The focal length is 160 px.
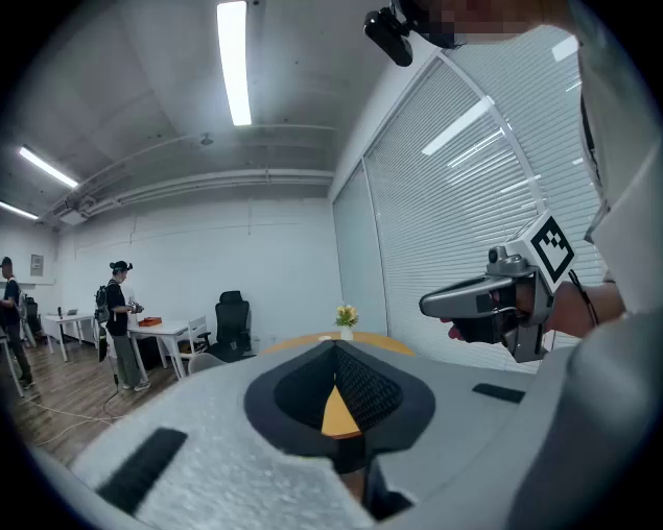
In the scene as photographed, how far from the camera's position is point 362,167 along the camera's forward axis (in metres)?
1.51

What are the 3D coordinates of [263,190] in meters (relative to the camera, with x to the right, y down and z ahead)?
(-1.221, -1.343, 2.549)

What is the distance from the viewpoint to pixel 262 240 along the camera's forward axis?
244.8 cm

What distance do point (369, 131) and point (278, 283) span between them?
2358 mm

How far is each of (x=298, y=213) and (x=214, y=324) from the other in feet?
7.70

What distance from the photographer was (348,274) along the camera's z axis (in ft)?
7.12

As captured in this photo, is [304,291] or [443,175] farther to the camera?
[304,291]

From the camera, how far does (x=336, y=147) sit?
2125mm

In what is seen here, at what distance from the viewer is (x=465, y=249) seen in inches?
26.02

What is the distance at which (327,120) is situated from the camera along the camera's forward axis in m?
2.07

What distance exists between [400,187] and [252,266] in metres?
2.30

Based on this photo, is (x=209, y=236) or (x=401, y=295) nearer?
(x=401, y=295)

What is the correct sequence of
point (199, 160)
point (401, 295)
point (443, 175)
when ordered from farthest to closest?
point (199, 160)
point (401, 295)
point (443, 175)

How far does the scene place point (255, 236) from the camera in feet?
7.96

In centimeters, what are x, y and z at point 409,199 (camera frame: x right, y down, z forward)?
(55.1, -46.0, 99.4)

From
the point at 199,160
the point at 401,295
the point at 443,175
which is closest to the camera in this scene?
the point at 443,175

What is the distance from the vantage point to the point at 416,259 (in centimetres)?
99.9

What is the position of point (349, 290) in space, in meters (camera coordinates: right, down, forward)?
(0.247, 0.357, 2.165)

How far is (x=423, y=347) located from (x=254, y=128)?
3.43m

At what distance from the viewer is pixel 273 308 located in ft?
7.81

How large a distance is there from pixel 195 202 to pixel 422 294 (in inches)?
139.52

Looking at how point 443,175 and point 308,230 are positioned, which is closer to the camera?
point 443,175

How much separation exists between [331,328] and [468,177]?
2.53 meters
